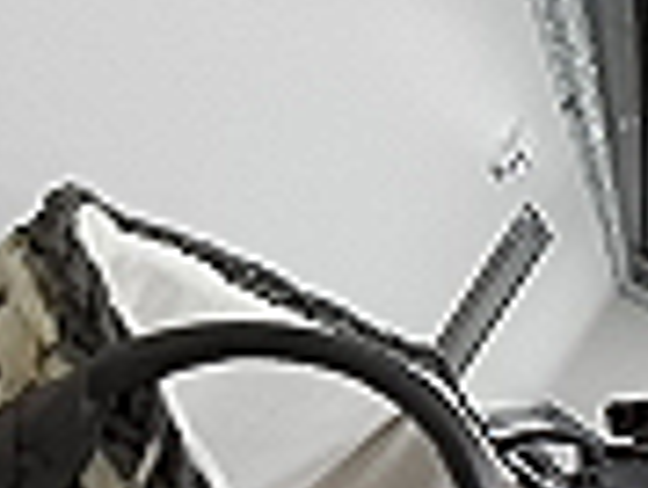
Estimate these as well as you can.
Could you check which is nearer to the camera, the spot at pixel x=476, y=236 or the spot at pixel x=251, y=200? the spot at pixel x=251, y=200
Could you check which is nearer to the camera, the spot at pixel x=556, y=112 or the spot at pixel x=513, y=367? the spot at pixel x=556, y=112
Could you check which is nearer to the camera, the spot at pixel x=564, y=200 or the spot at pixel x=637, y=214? the spot at pixel x=564, y=200
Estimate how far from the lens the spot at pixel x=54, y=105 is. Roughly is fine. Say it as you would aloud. sixty centimetres
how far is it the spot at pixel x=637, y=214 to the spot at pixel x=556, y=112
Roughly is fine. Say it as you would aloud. one hundred seventy-one centimetres
